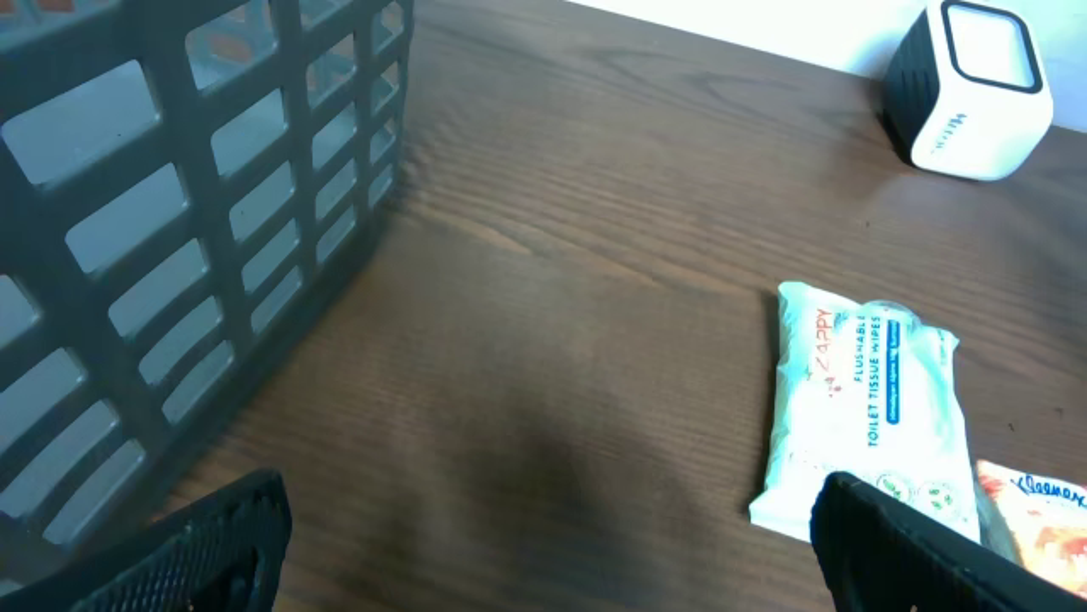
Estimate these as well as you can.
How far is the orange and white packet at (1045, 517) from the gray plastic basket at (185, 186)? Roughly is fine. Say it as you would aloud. thirty-one centimetres
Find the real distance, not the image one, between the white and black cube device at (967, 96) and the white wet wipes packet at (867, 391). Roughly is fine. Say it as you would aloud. twenty-nine centimetres
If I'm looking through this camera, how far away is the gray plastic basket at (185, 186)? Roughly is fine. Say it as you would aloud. twelve centimetres
